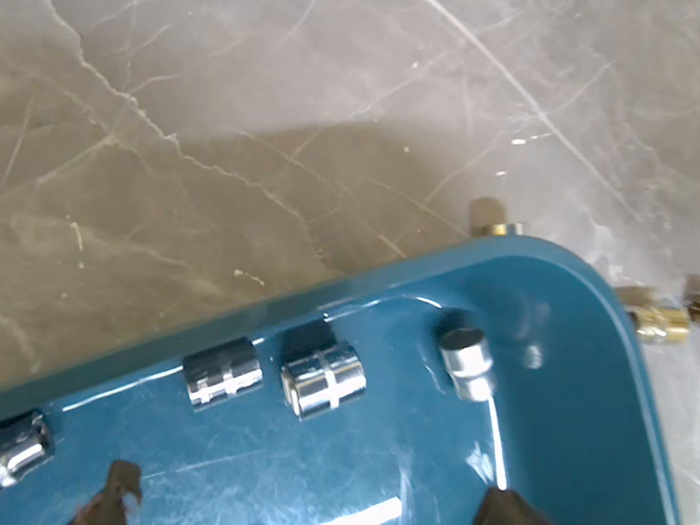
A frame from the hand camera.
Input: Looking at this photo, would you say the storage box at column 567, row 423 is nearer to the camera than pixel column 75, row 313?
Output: no
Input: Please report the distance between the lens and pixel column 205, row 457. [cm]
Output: 15.8 cm
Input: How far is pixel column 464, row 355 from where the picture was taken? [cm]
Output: 18.4 cm
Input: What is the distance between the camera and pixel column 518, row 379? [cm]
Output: 19.4 cm
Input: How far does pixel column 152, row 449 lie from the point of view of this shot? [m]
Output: 0.151 m
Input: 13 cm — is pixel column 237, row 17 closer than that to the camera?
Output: no
